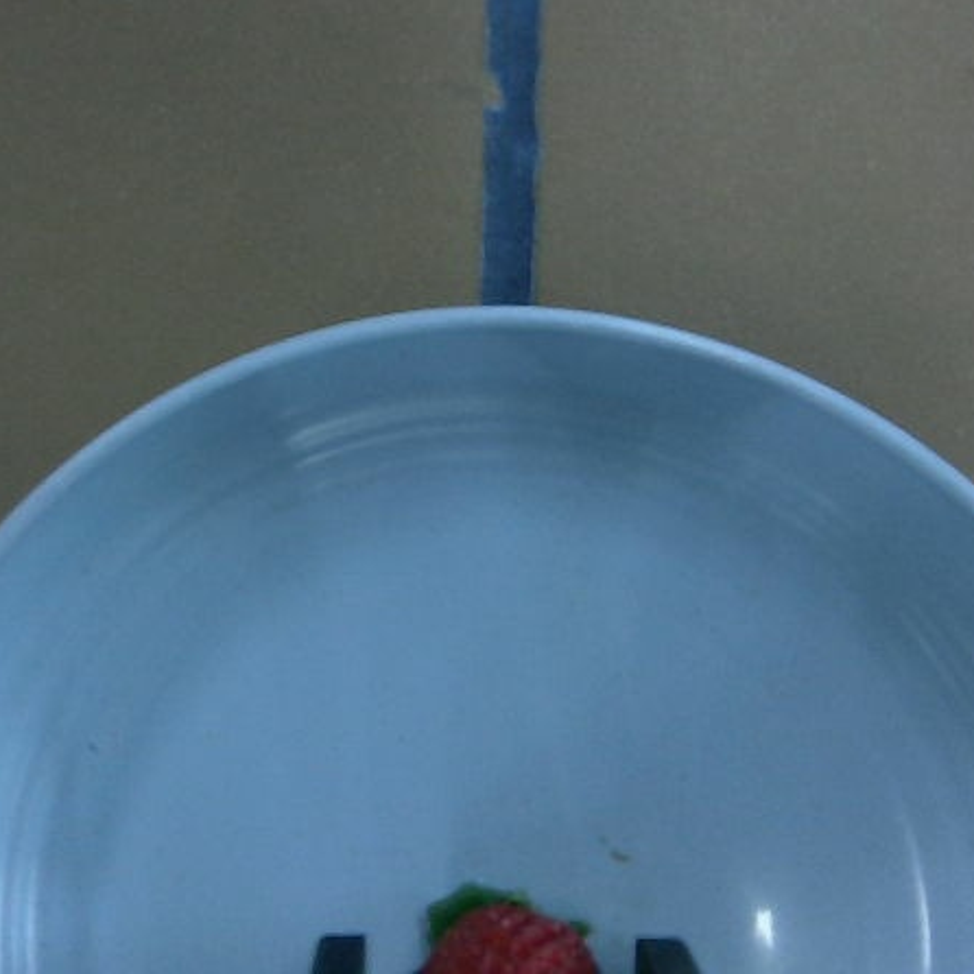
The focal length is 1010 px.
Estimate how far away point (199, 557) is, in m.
0.163
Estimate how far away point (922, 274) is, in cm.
16.8
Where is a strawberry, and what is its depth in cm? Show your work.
Location: (488, 931)
Endpoints: (433, 930), (581, 930)
Span in pixels = 581 - 433 = 148 px
Real span ≈ 2.4 cm
Distance from the camera = focal length · real span / span in pixels = 1010 · 2.4 / 148 = 16.4 cm
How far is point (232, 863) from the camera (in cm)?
16.6
